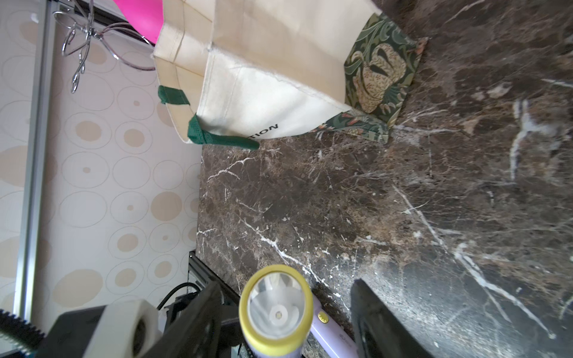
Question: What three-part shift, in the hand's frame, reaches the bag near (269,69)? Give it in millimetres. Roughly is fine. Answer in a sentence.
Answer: Go 14 millimetres to the left, 89 millimetres up and 120 millimetres forward.

